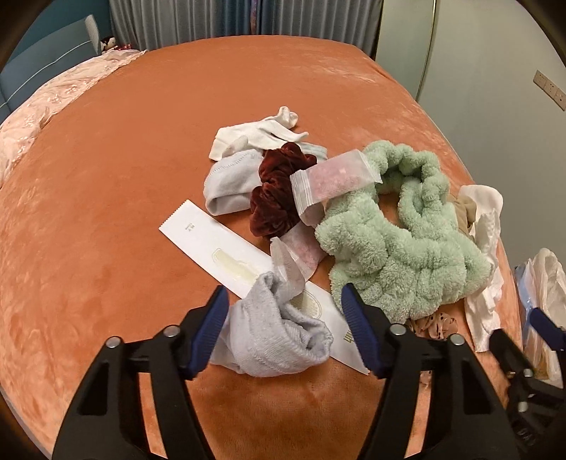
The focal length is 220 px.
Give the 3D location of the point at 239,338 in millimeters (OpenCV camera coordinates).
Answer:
(-23, 57, 102)

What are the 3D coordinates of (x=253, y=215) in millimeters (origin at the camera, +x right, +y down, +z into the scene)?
(-23, -11, 161)

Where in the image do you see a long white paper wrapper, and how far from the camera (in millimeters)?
(226, 255), 177 millimeters

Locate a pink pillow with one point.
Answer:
(46, 103)

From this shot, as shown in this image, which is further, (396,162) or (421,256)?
(396,162)

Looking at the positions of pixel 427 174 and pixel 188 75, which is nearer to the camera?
pixel 427 174

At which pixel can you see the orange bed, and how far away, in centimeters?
[106,184], 21.9 centimeters

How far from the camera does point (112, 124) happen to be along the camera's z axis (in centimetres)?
31.4

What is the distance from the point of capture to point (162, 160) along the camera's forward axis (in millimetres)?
242

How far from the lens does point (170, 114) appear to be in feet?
1.022

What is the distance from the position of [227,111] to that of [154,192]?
18.9 centimetres

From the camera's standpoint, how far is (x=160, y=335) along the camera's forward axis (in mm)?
68

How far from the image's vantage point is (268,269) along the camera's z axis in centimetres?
17.3

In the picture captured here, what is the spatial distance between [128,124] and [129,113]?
0.063 meters

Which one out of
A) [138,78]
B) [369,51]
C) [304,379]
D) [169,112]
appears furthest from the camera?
[369,51]

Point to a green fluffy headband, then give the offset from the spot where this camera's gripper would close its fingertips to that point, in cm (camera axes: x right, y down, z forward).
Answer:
[403,244], offset (6.9, -2.6, -1.9)

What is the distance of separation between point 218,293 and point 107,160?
1.041 feet

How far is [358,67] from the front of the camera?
21.19 inches

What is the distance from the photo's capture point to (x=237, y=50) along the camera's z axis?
0.607 meters

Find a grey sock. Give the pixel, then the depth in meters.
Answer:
[272,336], 0.096 meters

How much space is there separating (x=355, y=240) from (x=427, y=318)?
0.100 metres

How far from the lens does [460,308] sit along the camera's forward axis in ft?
0.500

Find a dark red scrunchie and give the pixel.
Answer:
(276,191)
